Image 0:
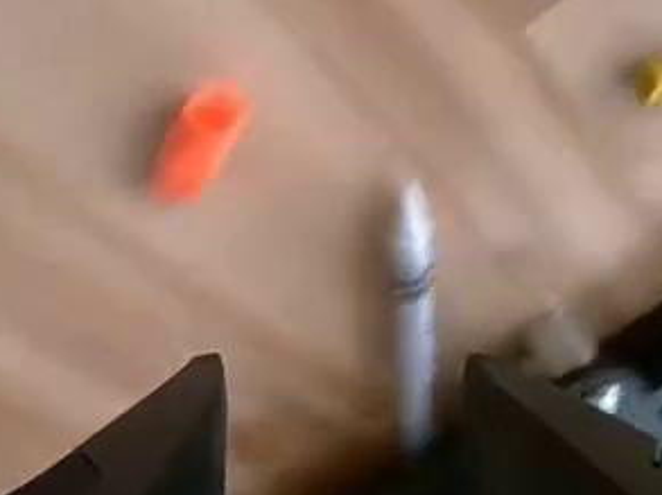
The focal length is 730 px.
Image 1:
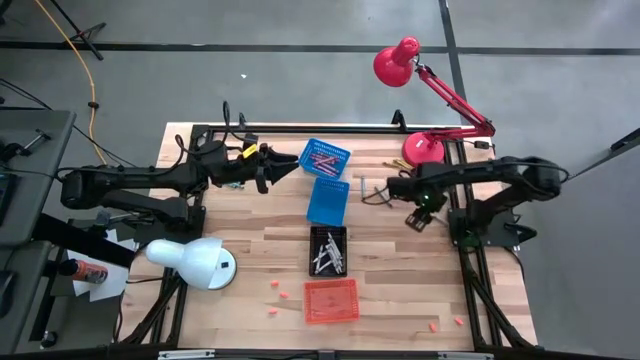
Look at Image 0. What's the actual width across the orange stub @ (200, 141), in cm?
About 1.2 cm
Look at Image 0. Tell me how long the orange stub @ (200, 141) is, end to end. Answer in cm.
About 2.7 cm
